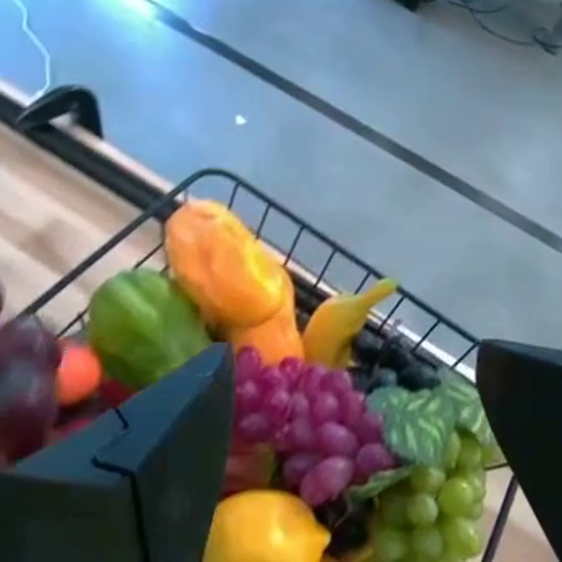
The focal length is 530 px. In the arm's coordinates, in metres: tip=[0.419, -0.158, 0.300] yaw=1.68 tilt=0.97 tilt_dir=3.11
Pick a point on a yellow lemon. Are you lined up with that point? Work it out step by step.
Yellow lemon: at (265, 530)
Going straight down, the gripper lands at: (256, 517)
Gap right in the picture: about 0.005 m
Gap up in the picture: about -0.006 m
Picture right, in the arm's axes = (cos(yaw), sin(yaw)) = (cos(1.68), sin(1.68)) = (-0.109, 0.994)
Picture up, in the arm's axes = (-sin(yaw), cos(yaw)) = (-0.994, -0.109)
Move = gap right * picture right + gap up * picture up = 0.005 * (-0.109, 0.994) + (-0.006) * (-0.994, -0.109) = (0.005, 0.006) m
Goal = tip + move = (0.419, -0.158) + (0.005, 0.006) = (0.424, -0.152) m
Distance to move = sqrt(0.005^2 + 0.006^2) = 0.008 m
Lined up (within 0.02 m)? 0.008 < 0.02, so yes
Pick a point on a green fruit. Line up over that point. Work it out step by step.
Green fruit: at (456, 498)
Going straight down, the gripper lands at: (256, 517)
Gap right in the picture: about 0.106 m
Gap up in the picture: about 0.012 m
Picture right, in the arm's axes = (cos(yaw), sin(yaw)) = (cos(1.68), sin(1.68)) = (-0.109, 0.994)
Picture up, in the arm's axes = (-sin(yaw), cos(yaw)) = (-0.994, -0.109)
Move = gap right * picture right + gap up * picture up = 0.106 * (-0.109, 0.994) + 0.012 * (-0.994, -0.109) = (-0.023, 0.104) m
Goal = tip + move = (0.419, -0.158) + (-0.023, 0.104) = (0.396, -0.054) m
Distance to move = sqrt((-0.023)^2 + 0.104^2) = 0.107 m
Already lined up (within 0.02 m)? 0.107 >= 0.02, so no
